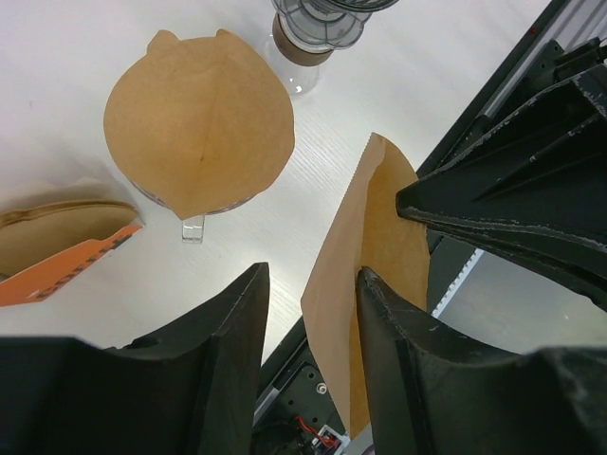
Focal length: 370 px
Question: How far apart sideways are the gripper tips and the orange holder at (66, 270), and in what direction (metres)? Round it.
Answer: left by 0.23

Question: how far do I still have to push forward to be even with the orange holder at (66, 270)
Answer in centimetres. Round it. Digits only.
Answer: 11

